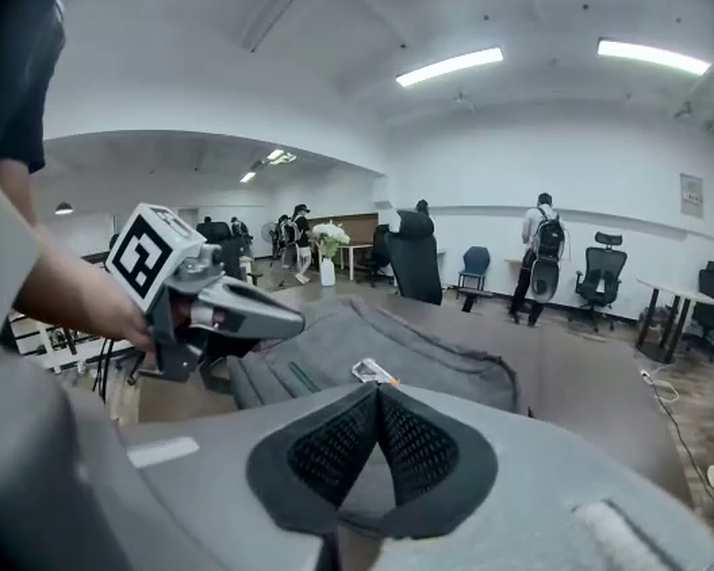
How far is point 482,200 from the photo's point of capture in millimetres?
2492

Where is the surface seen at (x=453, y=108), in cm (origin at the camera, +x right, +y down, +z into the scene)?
(141.6, -271.5, 231.7)

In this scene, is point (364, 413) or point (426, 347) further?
point (426, 347)

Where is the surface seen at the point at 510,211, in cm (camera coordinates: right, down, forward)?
(212.3, -103.6, 229.9)

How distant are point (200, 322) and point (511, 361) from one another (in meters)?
0.499

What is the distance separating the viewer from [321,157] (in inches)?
103.01

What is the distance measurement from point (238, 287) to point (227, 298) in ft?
0.183

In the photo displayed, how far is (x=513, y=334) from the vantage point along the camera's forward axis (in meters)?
0.435

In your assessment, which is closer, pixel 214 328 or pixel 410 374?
pixel 214 328

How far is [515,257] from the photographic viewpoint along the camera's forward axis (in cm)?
238.7

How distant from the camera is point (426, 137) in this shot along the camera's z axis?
2.756 meters

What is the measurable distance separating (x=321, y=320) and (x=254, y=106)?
264.5 cm

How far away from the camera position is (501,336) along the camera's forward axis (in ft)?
1.438

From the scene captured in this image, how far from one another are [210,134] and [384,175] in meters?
2.715

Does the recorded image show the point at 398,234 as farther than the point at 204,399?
Yes

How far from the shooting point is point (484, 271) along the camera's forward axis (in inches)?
105.77

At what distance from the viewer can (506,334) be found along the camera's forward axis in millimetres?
440

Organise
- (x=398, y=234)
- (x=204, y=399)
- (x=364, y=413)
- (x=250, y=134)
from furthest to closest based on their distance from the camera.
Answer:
(x=250, y=134), (x=398, y=234), (x=204, y=399), (x=364, y=413)

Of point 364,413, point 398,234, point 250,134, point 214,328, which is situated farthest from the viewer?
point 250,134

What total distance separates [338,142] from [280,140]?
2.951 ft

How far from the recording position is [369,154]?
3024 millimetres

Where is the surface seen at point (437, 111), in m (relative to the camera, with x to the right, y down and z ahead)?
(1.212, -2.763, 2.485)

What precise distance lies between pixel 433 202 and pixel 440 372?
326.0 cm
